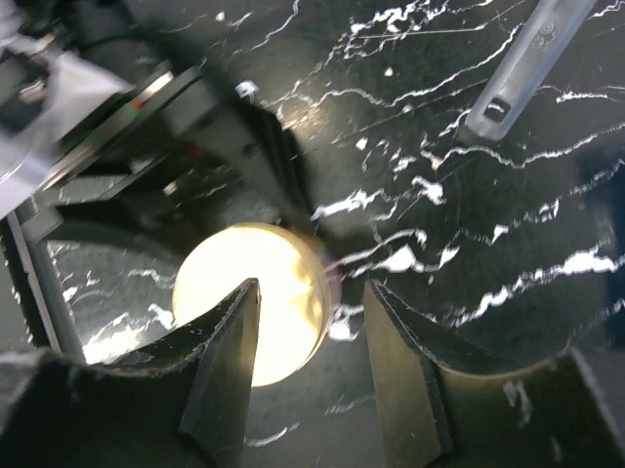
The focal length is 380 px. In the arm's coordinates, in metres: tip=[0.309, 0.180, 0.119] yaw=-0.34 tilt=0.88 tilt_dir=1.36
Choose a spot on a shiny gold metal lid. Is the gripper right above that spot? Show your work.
Shiny gold metal lid: pixel (266, 253)
Going straight down, the gripper lands at: (327, 275)
Offset right in the image ≈ -0.031 m
Offset up in the image ≈ 0.011 m
Image right, in the arm's axes = (cos(yaw), sin(yaw)) = (cos(-0.34), sin(-0.34)) = (0.943, -0.333)
Image up, in the arm's axes = (-sin(yaw), cos(yaw)) = (0.333, 0.943)
Move = offset right × image right + offset up × image up = -0.031 × (0.943, -0.333) + 0.011 × (0.333, 0.943) = (-0.026, 0.021) m
New position = tip + move = (0.309, 0.180) + (-0.026, 0.021) = (0.283, 0.201) m
Distance to move = √((-0.026)² + 0.021²) = 0.033 m
Lined up (within 0.02 m)? 0.033 ≥ 0.02, so no
